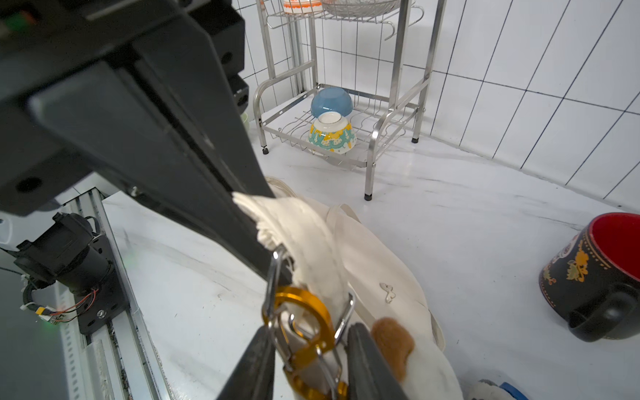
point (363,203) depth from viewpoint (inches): 20.0
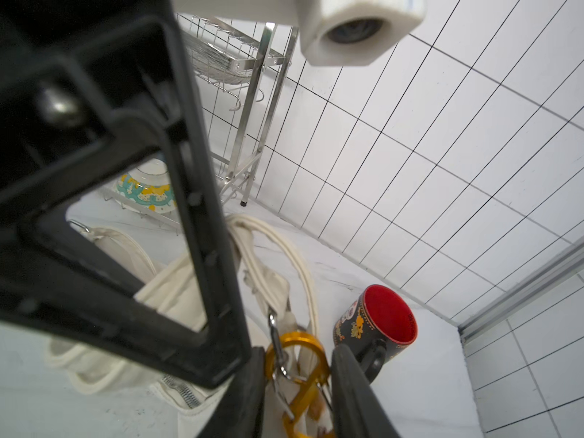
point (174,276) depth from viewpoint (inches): 2.8
